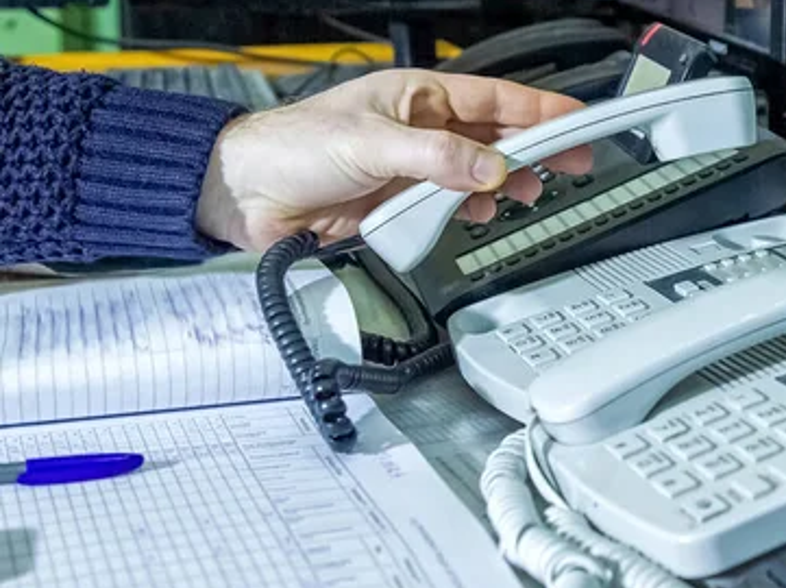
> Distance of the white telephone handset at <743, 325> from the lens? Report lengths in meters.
Maybe 1.062 m.
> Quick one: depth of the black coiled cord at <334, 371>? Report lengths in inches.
Depth: 45.5 in.
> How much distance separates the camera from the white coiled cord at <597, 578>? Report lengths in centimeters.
The depth is 94.9 cm.
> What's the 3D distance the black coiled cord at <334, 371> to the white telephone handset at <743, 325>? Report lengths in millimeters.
My estimate is 216 mm.
